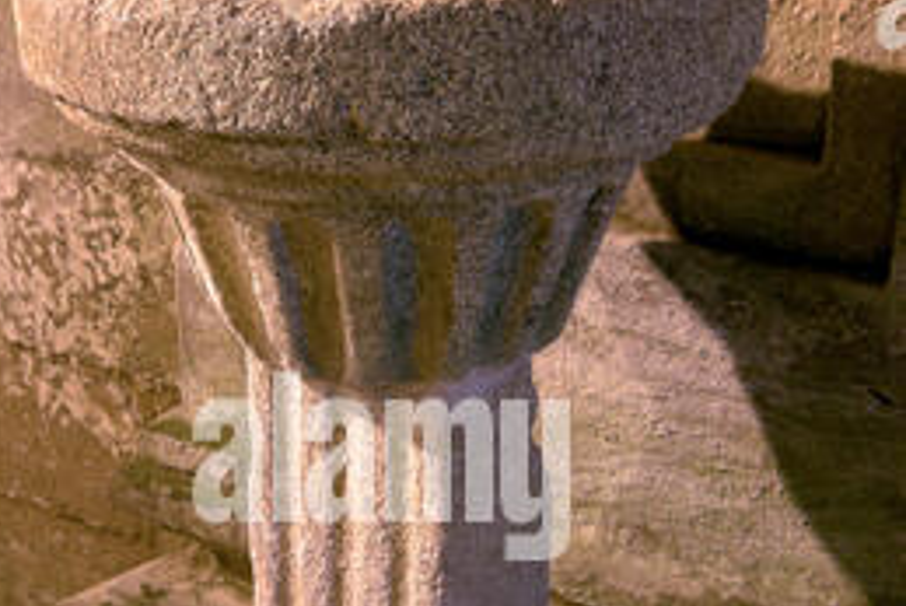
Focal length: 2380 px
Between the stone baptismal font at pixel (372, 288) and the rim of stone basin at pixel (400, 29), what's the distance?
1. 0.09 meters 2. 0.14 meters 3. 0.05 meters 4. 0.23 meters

4

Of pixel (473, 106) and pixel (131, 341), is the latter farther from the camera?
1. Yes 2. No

1

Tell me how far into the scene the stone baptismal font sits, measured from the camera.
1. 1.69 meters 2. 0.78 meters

1

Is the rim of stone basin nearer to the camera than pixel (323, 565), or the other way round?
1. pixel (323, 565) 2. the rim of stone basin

2

